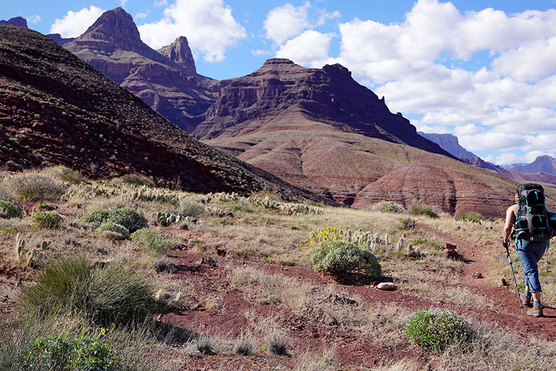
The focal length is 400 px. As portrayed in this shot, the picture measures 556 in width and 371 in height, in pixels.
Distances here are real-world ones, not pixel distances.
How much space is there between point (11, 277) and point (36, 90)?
103 ft

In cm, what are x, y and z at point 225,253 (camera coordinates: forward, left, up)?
(984, 122, -163)

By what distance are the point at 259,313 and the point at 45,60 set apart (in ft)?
143

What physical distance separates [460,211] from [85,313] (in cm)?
5579

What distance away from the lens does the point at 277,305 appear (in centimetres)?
643

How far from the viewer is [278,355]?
451 centimetres

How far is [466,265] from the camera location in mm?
10674

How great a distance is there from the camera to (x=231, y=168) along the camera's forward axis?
3929 cm

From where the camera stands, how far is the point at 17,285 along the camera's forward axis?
19.0ft

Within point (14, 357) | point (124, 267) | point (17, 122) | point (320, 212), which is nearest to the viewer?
point (14, 357)

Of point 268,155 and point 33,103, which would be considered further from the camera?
point 268,155

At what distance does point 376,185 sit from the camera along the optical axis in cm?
6297

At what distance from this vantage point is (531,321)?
589 cm

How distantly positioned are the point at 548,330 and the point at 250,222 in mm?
11016

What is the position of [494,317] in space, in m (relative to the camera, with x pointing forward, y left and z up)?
(6.03, -3.46, -2.13)

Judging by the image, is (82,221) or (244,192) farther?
(244,192)

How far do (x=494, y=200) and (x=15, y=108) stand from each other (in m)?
55.0

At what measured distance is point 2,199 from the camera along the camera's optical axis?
11339 millimetres

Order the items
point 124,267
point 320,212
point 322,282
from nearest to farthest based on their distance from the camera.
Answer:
point 124,267
point 322,282
point 320,212

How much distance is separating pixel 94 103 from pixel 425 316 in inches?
1502

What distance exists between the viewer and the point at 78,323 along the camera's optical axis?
4002mm

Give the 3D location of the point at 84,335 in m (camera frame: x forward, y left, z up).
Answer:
(3.17, 1.40, -1.10)

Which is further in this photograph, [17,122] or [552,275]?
[17,122]
